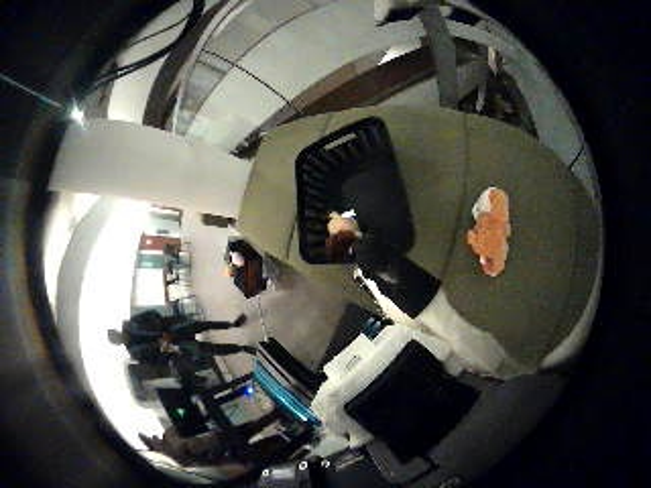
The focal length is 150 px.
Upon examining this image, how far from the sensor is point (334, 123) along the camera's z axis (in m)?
0.58

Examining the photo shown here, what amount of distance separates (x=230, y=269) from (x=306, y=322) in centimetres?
85.8

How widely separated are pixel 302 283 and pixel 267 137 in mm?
1138

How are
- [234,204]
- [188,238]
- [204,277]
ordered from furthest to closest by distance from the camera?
1. [188,238]
2. [204,277]
3. [234,204]

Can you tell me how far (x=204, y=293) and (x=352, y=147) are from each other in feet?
13.86

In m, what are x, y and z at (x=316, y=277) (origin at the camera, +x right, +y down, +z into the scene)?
(-0.030, 0.142, 0.581)

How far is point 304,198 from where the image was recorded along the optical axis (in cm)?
47.4

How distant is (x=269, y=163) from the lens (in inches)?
32.36

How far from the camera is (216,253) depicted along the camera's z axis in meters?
2.45

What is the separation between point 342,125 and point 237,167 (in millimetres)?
1011

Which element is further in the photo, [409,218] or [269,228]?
[269,228]

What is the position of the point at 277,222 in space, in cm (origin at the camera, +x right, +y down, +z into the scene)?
(-22.9, -9.1, 73.6)

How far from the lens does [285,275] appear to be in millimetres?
1340

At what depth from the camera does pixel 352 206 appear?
502 mm

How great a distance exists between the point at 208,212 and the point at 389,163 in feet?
4.36

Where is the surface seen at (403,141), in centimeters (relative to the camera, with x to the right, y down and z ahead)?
(26.4, -33.0, 41.1)

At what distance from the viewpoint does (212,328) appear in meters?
1.38

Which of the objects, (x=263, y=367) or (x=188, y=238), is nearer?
(x=263, y=367)

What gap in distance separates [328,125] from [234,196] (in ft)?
3.32

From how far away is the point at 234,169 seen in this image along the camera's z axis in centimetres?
111.0

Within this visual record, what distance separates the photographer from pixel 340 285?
51.9cm

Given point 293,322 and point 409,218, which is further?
point 293,322

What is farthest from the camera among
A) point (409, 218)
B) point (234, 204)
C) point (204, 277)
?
point (204, 277)
